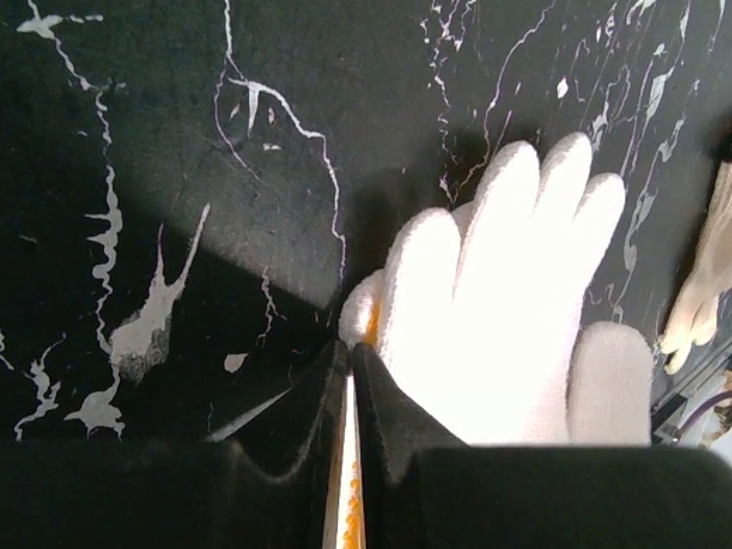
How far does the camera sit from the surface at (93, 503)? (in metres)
approximately 0.031 metres

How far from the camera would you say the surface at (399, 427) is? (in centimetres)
approximately 8.7 centimetres

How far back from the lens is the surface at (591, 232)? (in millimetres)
approximately 198 millimetres

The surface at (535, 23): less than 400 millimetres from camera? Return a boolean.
true

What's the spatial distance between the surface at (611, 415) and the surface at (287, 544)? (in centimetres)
approximately 19.2 centimetres

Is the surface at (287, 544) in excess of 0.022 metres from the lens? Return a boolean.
true

